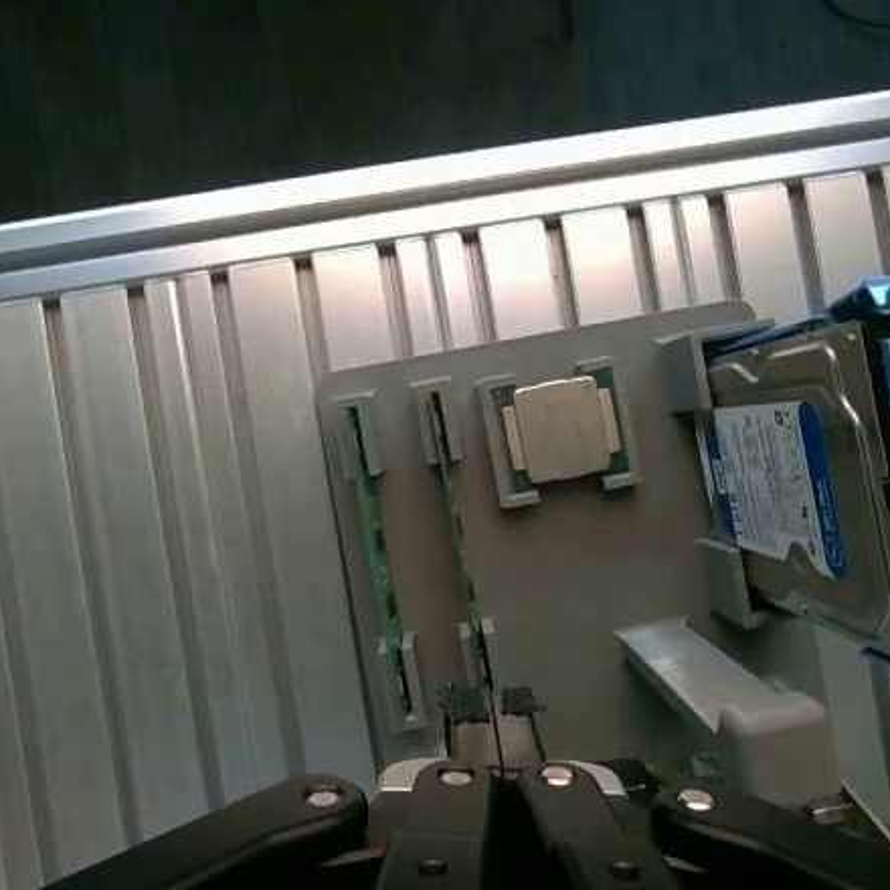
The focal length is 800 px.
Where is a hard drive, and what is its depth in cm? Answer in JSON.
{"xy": [826, 439], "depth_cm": 25.0}
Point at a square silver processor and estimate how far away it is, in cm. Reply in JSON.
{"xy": [561, 425], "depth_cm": 35.5}
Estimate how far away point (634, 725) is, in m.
0.36
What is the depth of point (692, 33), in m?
1.28
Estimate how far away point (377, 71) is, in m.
1.25
